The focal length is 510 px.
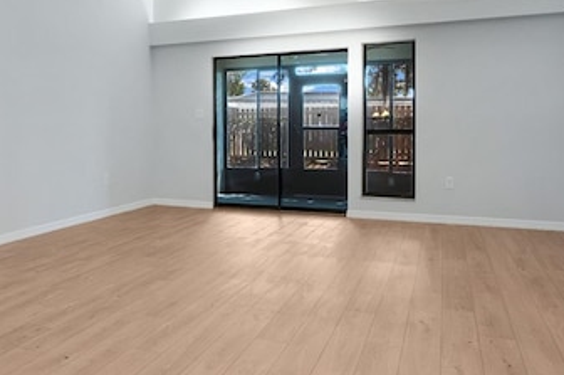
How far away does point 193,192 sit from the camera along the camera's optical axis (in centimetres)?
734

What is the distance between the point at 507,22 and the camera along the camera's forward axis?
606 cm

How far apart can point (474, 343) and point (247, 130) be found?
5.19m

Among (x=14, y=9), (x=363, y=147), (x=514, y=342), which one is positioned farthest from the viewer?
(x=363, y=147)

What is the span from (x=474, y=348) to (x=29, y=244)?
388 centimetres

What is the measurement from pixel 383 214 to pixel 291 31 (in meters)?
2.58

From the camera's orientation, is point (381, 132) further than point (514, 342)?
Yes

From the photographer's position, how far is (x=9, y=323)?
2.83 metres

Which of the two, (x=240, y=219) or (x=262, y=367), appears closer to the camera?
(x=262, y=367)

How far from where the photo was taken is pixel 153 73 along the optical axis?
24.0 feet

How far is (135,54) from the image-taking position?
6822 mm

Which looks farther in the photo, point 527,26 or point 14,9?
point 527,26

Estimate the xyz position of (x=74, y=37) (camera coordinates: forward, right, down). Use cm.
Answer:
(552, -242, -174)

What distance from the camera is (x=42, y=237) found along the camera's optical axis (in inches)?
197

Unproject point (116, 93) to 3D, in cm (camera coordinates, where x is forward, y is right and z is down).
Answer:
(642, -219, -124)

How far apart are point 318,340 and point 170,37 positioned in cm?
543

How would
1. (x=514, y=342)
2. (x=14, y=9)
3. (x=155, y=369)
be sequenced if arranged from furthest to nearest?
1. (x=14, y=9)
2. (x=514, y=342)
3. (x=155, y=369)

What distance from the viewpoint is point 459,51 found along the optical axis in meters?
6.24

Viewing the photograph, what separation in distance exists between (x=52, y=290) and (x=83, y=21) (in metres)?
3.56

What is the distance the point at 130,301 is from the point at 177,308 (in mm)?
336

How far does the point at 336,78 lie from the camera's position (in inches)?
297

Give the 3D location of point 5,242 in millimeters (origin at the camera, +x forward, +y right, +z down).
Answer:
(4727, -2710, 552)

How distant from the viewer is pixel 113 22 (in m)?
6.24
